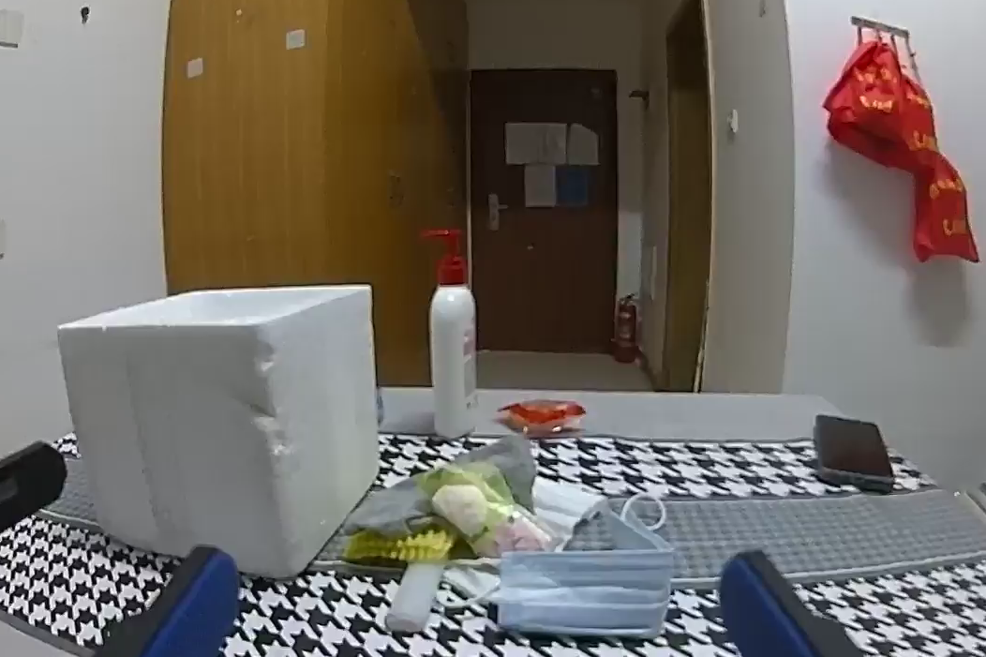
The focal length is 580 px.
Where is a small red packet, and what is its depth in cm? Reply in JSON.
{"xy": [531, 420], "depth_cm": 55.7}
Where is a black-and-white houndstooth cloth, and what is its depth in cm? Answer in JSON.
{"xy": [307, 649], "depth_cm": 26.9}
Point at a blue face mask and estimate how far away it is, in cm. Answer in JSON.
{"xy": [583, 593], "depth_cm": 28.1}
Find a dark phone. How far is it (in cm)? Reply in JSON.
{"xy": [849, 450], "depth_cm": 46.4}
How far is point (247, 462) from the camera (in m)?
0.303
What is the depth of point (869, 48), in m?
1.026
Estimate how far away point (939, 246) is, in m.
1.116
